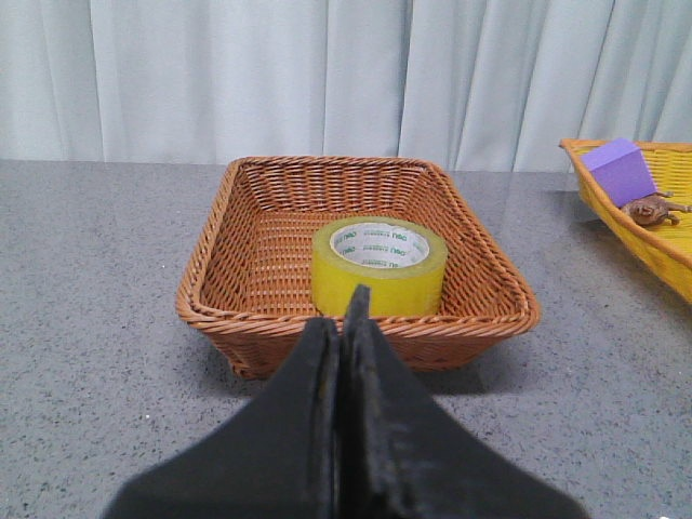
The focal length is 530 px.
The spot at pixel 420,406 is 7.8 inches above the table.
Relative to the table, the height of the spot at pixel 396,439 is 8.0 inches.
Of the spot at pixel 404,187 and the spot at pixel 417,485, the spot at pixel 404,187 is lower.
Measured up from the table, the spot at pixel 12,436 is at 0.0 inches.
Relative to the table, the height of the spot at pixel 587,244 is 0.0 inches.
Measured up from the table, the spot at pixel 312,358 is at 7.6 inches.
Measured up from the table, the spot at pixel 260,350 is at 1.5 inches.
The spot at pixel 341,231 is 2.5 inches above the table.
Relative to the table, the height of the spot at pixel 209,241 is 2.6 inches.
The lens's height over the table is 10.1 inches.
